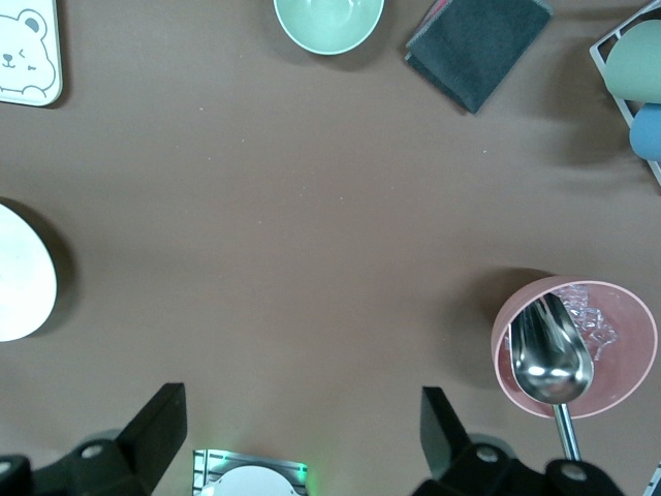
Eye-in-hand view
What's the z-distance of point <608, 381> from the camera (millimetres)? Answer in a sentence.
The camera is 540 mm from point <608, 381>.
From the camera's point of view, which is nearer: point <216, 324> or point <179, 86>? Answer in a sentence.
The nearer one is point <179, 86>.
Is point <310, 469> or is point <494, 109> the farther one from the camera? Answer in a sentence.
Point <310, 469> is more distant.
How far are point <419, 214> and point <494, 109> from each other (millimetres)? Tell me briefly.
roughly 162 mm
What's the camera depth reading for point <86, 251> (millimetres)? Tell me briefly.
Roughly 584 mm.
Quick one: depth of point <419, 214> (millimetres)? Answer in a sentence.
It's 549 mm away.
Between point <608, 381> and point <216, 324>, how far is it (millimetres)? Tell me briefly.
roughly 563 mm
